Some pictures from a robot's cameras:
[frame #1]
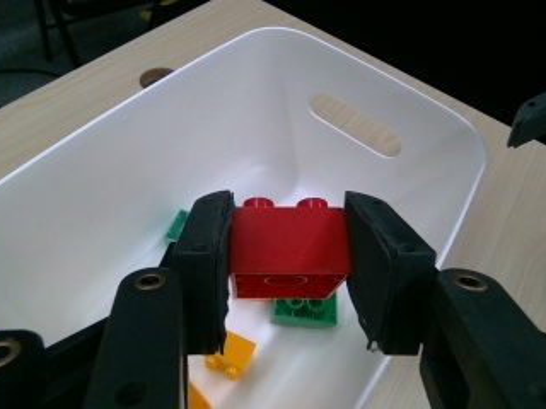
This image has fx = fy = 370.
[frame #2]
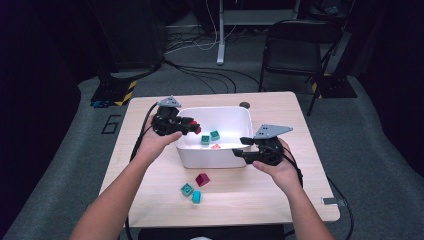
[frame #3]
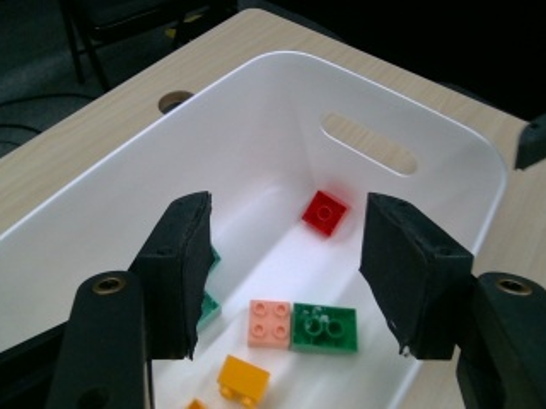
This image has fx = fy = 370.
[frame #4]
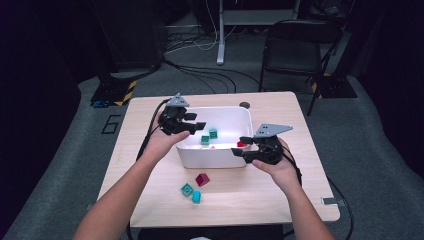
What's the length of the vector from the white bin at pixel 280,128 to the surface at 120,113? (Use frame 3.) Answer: 23.0 cm
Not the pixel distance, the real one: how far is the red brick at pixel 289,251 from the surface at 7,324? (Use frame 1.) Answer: 13.6 cm
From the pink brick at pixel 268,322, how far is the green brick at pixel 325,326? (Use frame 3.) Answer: 4.2 cm
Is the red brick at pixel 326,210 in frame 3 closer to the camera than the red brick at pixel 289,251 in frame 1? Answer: no
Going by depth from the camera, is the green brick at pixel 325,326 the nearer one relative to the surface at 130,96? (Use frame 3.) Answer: yes
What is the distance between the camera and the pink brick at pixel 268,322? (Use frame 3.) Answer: 27.7 cm
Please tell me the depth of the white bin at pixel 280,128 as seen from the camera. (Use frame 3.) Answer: 31.9 cm
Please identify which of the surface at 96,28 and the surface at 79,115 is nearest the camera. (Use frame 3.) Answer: the surface at 79,115
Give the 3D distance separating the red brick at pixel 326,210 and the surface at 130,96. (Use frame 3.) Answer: 29.4 cm
